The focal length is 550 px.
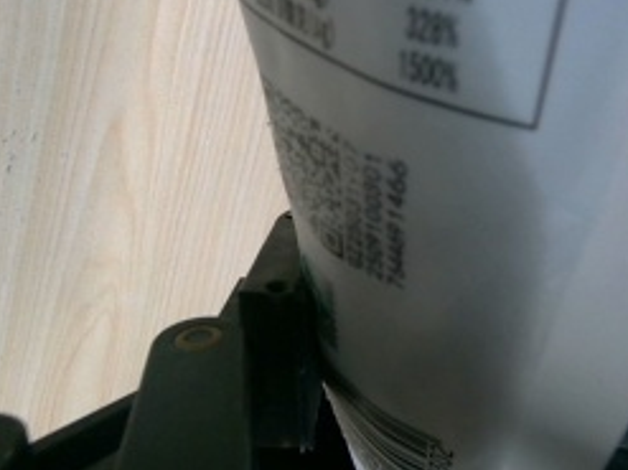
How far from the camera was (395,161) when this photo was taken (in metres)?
0.06

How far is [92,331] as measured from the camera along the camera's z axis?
10.01 inches

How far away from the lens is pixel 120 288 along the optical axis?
0.857ft

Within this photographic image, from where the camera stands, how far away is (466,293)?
0.06 meters

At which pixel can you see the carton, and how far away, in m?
(514, 161), 0.049 m

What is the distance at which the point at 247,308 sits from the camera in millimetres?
82

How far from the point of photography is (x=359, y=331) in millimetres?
74

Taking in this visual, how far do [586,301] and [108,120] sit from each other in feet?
0.64

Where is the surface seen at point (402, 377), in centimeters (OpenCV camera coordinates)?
(1.2, 1.9, 7.4)

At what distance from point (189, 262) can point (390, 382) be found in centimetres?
24.6

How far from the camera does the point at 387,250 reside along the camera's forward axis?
0.06 metres

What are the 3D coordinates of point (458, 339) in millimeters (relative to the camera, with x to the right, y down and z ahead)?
(18, 13, 66)

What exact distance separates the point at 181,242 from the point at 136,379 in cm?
7.5

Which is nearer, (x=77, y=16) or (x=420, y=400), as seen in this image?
(x=420, y=400)

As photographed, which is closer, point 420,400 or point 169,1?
point 420,400

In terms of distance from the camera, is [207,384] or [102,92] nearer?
[207,384]

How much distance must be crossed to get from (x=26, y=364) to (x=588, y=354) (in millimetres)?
216

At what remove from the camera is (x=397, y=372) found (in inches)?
2.92
